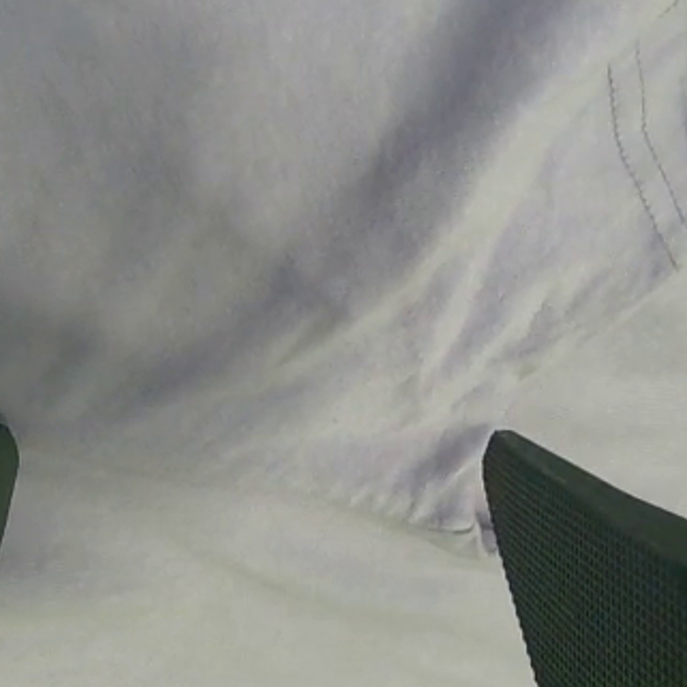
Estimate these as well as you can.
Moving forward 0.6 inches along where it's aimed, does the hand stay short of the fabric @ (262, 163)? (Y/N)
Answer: Y.
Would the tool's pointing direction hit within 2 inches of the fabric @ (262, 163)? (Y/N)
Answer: Y.
